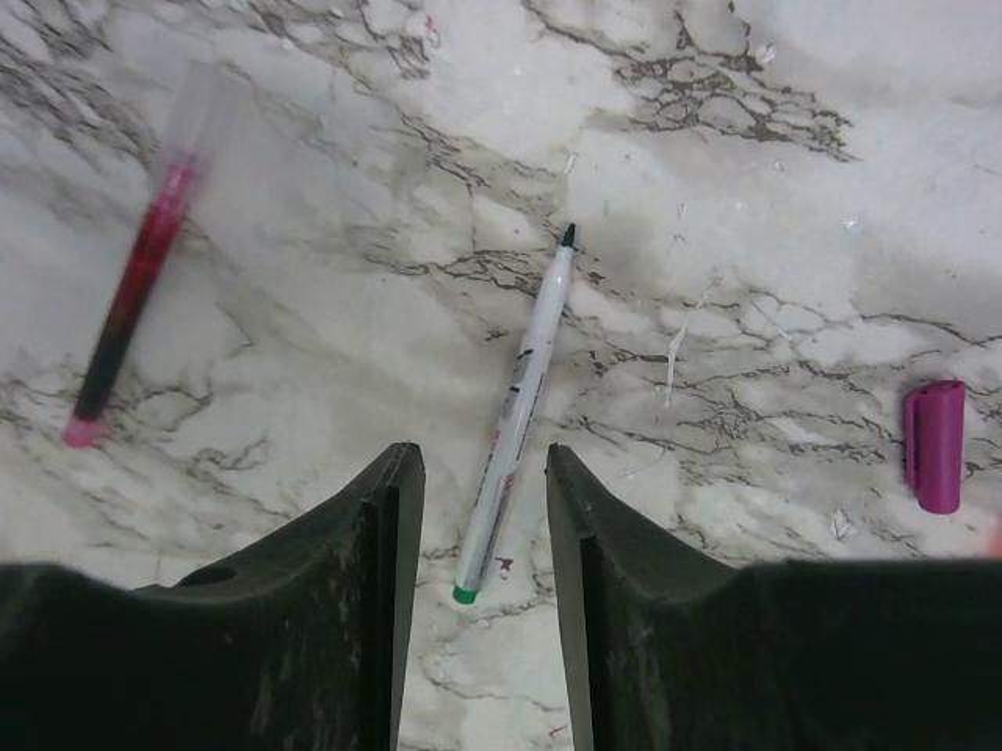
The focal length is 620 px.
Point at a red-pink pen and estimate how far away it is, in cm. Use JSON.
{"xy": [210, 94], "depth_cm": 18.6}
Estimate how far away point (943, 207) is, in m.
0.172
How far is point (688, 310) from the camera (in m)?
0.189
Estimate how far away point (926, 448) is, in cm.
18.5
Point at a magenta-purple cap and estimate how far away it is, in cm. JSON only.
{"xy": [933, 407], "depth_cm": 18.0}
